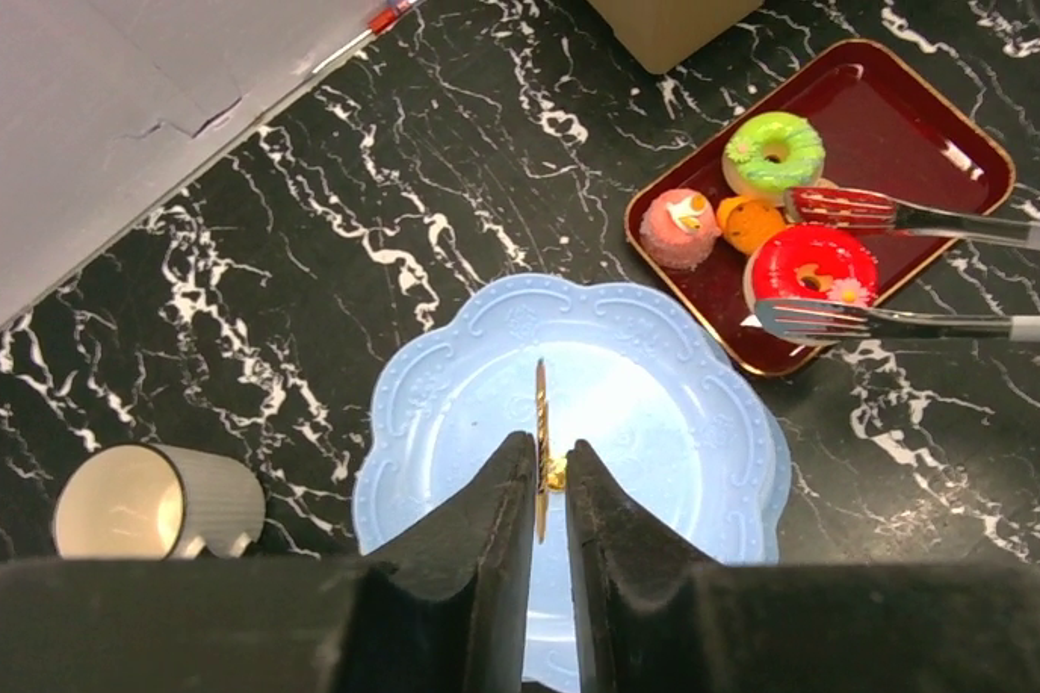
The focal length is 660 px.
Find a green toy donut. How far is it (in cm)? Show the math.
Pixel: (771, 158)
Endpoints: (730, 187), (813, 129)
Span in the image = √((813 - 730)² + (187 - 129)²) = 101 px
Actual span ≈ 6.8 cm
Depth = focal length · actual span / span in the image = 660 · 6.8 / 101 = 44.4 cm
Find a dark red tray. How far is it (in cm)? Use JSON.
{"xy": [910, 150], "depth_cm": 47.6}
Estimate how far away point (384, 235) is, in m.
0.516
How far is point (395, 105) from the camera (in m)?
0.542
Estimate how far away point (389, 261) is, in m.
0.510
